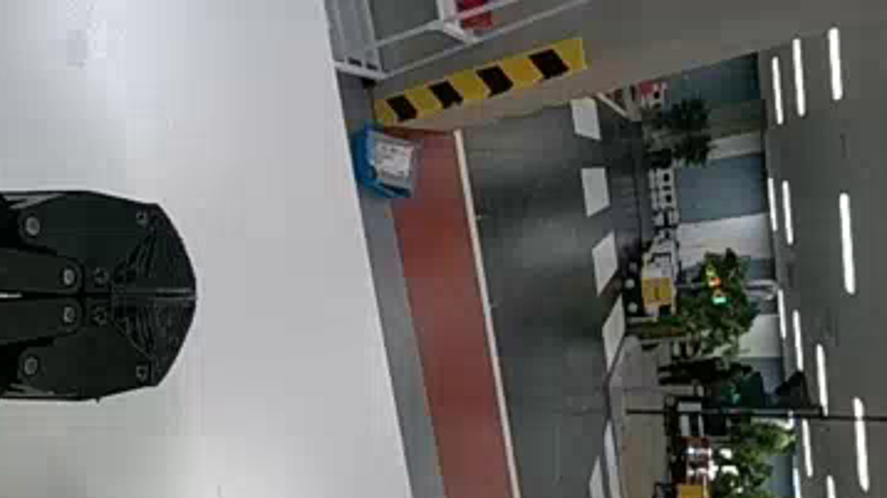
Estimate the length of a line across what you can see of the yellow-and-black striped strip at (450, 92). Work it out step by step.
Actual size ≈ 77.4 cm
Endpoints: (378, 114), (582, 53)
Size in the image = sqrt((582 - 378)^2 + (114 - 53)^2) = 213 px
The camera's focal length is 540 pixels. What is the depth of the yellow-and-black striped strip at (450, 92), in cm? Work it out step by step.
Depth = focal length * actual size / size in the image = 540 * 77.4 / 213 = 196.2 cm
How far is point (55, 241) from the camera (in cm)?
12.4
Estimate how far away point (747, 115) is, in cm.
1104.5
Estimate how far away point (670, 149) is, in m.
11.76
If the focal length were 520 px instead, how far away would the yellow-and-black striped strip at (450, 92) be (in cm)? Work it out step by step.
Depth = focal length * actual size / size in the image = 520 * 77.4 / 213 = 189.0 cm
